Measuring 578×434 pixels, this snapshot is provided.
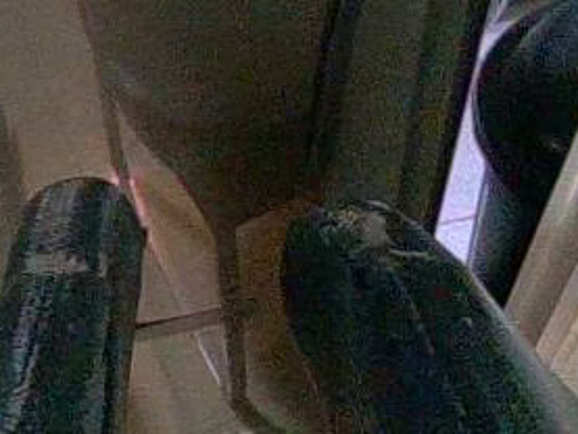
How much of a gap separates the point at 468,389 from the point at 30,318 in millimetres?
35

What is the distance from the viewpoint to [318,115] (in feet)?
1.444

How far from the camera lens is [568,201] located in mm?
519

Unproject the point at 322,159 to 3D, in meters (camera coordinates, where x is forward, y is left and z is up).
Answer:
(0.470, -0.017, 0.032)

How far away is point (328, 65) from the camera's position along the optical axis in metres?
0.413

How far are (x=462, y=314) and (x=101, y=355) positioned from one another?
30 mm

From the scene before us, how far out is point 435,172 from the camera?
521mm

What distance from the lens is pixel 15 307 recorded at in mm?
68

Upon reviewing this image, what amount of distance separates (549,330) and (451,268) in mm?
530

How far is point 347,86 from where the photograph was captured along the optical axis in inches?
16.94

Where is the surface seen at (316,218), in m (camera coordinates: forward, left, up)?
(0.095, -0.003, 0.000)

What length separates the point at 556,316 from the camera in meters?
0.569

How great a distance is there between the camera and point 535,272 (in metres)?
0.571

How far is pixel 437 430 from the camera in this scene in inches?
2.63

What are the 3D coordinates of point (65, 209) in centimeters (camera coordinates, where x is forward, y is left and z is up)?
(8.5, 2.3, 0.1)
